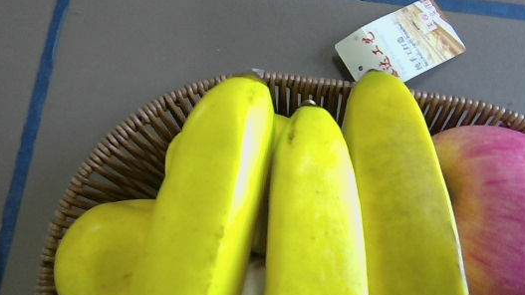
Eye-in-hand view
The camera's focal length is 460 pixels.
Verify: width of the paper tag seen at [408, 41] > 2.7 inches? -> no
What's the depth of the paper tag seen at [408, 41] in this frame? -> 28 centimeters
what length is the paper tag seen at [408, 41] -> 7 centimeters
